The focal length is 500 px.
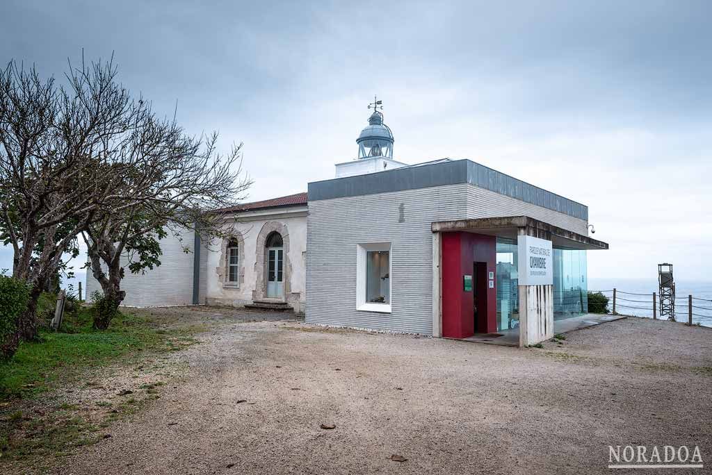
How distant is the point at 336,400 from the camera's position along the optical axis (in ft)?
20.0

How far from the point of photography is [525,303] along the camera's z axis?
1044 cm

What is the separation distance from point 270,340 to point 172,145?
4.61 m

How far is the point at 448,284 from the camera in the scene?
1170 centimetres

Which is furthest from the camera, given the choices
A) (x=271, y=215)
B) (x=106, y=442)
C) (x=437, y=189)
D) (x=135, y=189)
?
(x=271, y=215)

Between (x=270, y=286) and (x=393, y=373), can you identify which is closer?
(x=393, y=373)

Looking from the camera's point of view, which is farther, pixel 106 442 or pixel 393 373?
pixel 393 373

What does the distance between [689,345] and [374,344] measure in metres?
7.23

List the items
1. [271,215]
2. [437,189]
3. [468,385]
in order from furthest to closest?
[271,215]
[437,189]
[468,385]

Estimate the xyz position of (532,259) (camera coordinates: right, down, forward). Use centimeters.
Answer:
(382, 47, 1077)

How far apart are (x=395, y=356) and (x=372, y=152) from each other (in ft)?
67.0

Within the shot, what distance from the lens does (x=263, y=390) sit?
652 centimetres

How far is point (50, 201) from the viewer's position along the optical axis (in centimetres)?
850

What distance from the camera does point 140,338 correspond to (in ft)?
35.4

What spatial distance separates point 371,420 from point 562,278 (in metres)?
13.8

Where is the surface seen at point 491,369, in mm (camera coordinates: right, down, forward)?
(2186, 2141, 8031)

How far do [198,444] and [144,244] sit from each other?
36.8 ft

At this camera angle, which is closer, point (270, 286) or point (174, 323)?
point (174, 323)

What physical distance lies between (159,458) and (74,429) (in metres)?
1.28

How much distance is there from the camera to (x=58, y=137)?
8375mm

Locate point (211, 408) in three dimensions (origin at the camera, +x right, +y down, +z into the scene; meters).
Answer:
(-1.64, 1.95, 5.66)

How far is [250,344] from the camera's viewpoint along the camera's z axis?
10.4 metres

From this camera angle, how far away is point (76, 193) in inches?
301
